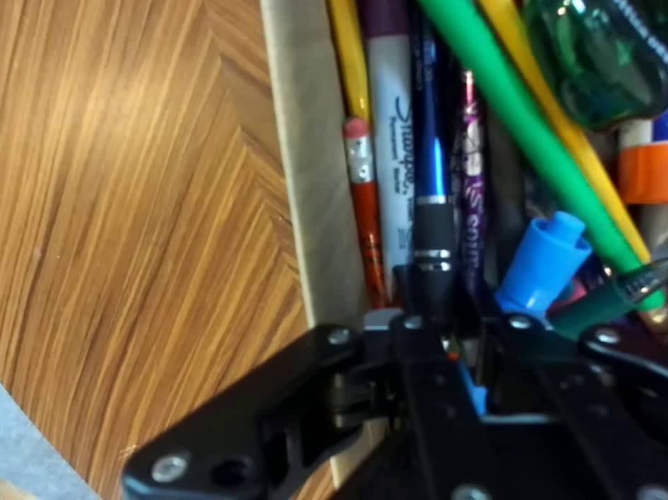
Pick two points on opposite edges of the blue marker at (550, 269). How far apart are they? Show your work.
Real size ≈ 1.7 cm
Opposite edges: (516, 252), (570, 279)
Apparent size = √((570 - 516)² + (279 - 252)²) = 60 px
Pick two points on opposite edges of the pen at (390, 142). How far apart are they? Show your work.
Real size ≈ 1.2 cm
Opposite edges: (373, 144), (413, 141)
Apparent size = √((413 - 373)² + (144 - 141)²) = 40 px
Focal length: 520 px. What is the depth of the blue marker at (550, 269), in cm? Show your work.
Distance = focal length · real size / apparent size = 520 · 1.7 / 60 = 14.7 cm
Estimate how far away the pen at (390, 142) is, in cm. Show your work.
Distance = focal length · real size / apparent size = 520 · 1.2 / 40 = 15.6 cm
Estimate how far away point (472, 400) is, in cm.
9.2
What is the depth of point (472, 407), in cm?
9.0
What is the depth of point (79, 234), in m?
0.242
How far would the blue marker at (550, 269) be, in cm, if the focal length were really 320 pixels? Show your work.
Distance = focal length · real size / apparent size = 320 · 1.7 / 60 = 9.1 cm
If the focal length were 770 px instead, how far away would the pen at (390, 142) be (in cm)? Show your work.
Distance = focal length · real size / apparent size = 770 · 1.2 / 40 = 23.1 cm
